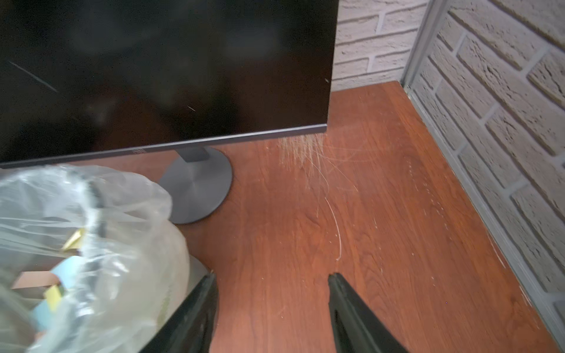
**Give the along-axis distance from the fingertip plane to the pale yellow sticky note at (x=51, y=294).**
9.4 centimeters

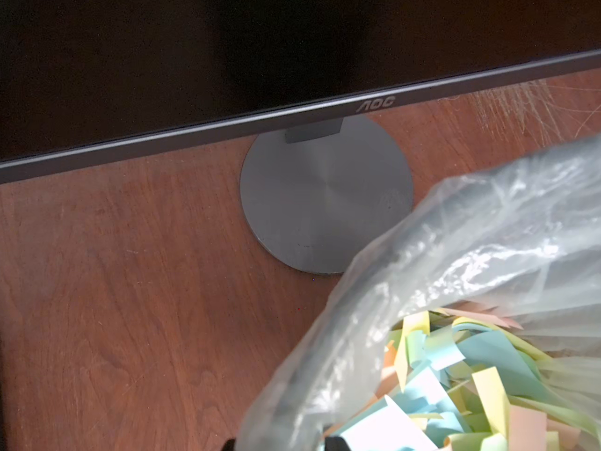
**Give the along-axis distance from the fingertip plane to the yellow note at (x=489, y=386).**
6.6 centimeters

